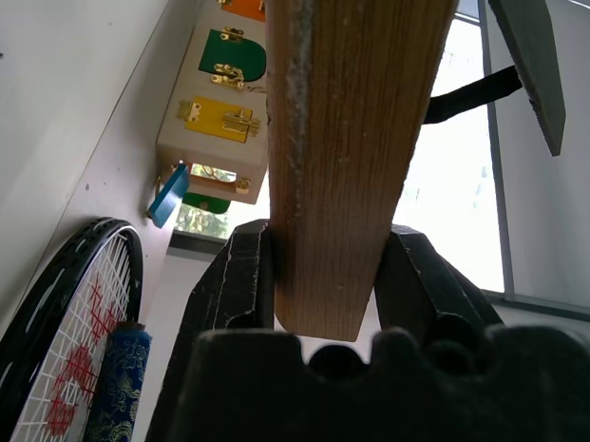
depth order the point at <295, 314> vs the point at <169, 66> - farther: point at <169, 66>
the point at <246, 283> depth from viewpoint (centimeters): 6.7
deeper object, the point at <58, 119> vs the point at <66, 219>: point at <66, 219>
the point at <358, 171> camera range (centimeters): 6.9
